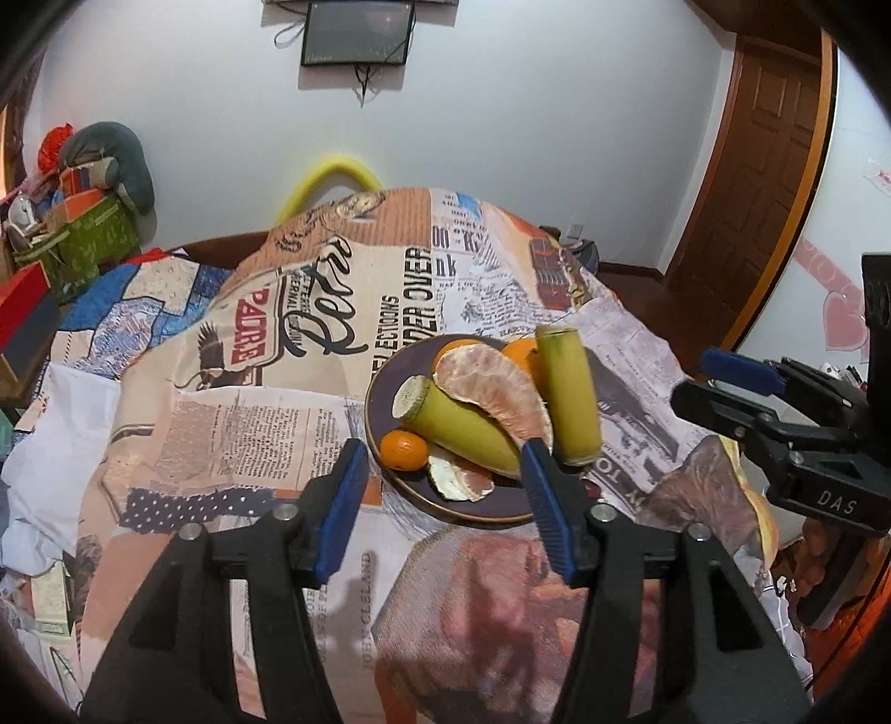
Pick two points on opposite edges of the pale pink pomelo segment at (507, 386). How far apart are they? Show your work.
True span ~ 3.9 cm
Edge pixels: (488, 413), (521, 368)
Span in the image = sqrt((521 - 488)**2 + (413 - 368)**2) = 56 px
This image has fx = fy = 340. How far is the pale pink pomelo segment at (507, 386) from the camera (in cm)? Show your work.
Distance from the camera = focal length * true span / span in the image = 340 * 3.9 / 56 = 23.7 cm
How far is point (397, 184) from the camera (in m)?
1.341
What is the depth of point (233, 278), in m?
0.536
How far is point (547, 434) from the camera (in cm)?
23.3
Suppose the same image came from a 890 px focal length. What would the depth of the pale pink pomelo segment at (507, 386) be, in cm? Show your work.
Distance from the camera = focal length * true span / span in the image = 890 * 3.9 / 56 = 62.0 cm
